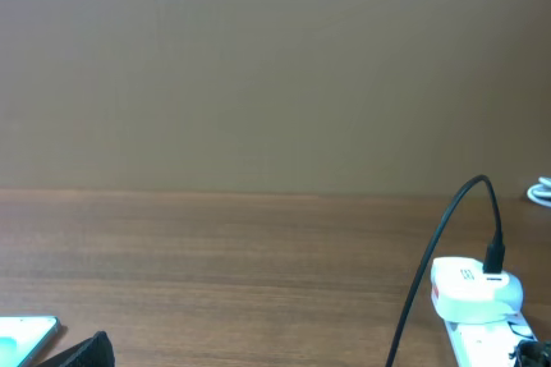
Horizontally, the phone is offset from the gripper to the left.
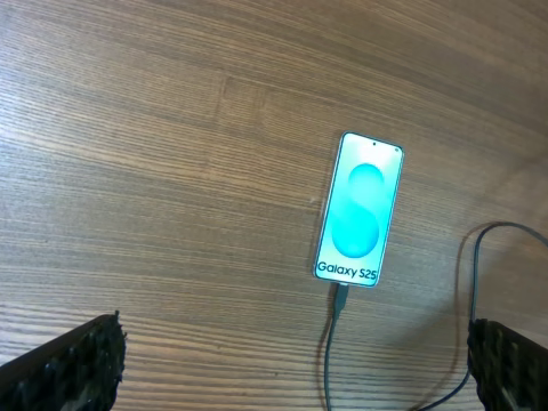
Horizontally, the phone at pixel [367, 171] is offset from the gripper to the right.
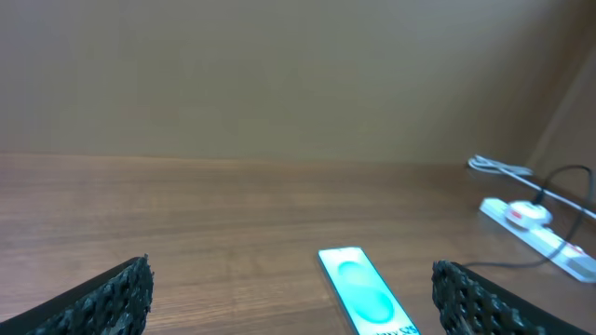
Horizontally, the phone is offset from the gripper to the right.
